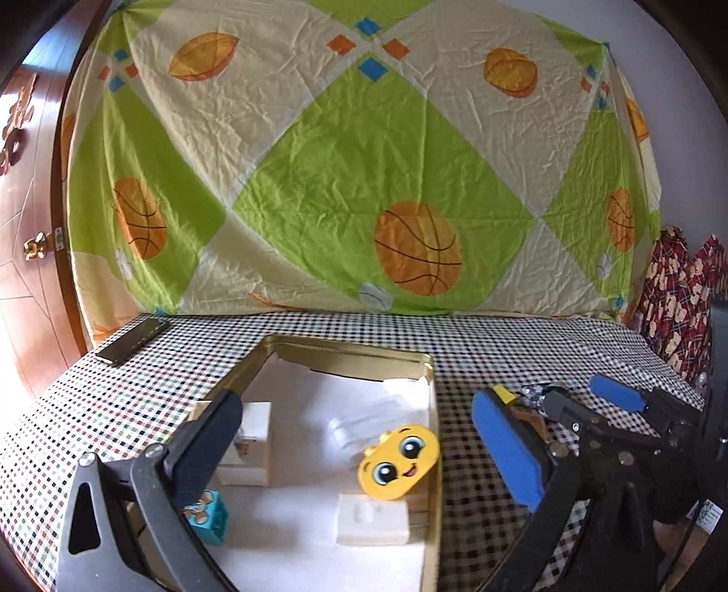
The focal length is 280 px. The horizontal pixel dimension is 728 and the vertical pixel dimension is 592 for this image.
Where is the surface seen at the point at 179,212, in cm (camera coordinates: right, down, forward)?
(-30.7, -17.2, 39.1)

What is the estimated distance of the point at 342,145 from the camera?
0.36 meters

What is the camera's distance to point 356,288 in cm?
47.8

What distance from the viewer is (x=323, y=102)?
33.6 cm

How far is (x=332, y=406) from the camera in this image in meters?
0.28

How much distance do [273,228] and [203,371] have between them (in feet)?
0.80

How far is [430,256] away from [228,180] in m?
0.35

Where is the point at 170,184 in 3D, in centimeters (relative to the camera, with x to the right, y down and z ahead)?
(-32.5, -22.2, 37.0)

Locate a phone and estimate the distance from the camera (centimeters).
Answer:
[132, 340], 36.5 centimeters

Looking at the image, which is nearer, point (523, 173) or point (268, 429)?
point (268, 429)

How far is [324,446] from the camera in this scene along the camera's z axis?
227mm

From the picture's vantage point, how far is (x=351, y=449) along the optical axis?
0.21m

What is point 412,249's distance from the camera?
0.43 m

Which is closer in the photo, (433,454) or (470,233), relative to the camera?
(433,454)

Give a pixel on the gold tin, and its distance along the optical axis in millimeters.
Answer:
(434,523), 127 millimeters

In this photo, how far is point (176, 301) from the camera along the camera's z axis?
44.0 cm

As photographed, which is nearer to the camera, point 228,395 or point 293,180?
point 228,395

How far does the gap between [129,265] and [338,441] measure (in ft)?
1.69

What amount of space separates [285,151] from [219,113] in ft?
0.47
